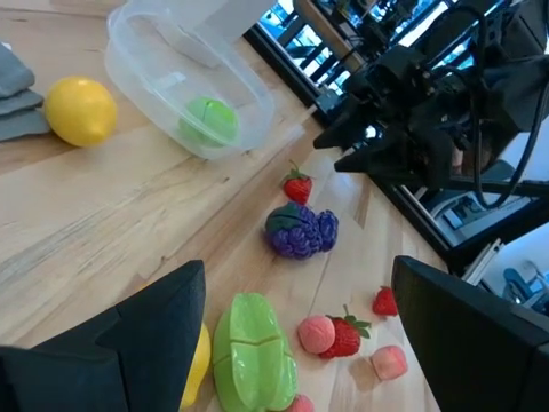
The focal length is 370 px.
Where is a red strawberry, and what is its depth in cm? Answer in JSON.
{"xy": [349, 327], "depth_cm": 31.0}
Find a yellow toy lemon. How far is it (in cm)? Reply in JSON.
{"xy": [80, 108], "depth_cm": 23.0}
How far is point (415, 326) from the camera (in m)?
0.092
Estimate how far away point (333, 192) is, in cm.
55.1
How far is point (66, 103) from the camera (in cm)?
22.9
